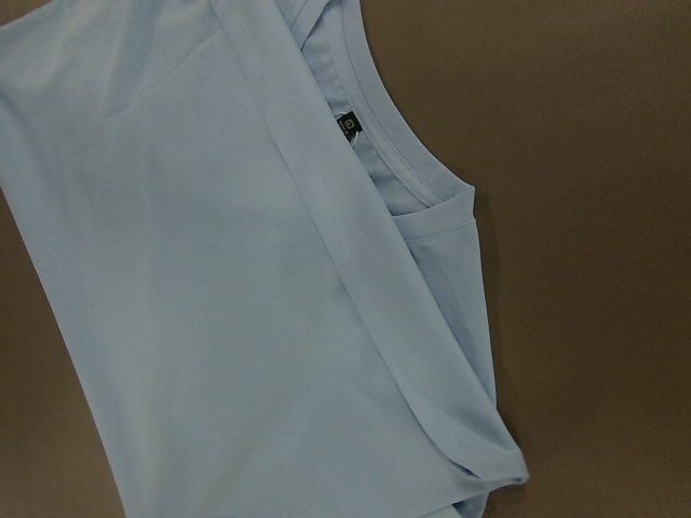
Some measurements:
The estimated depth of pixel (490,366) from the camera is 288 mm.
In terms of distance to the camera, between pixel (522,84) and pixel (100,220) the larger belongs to pixel (100,220).
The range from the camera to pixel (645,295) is 257 mm.
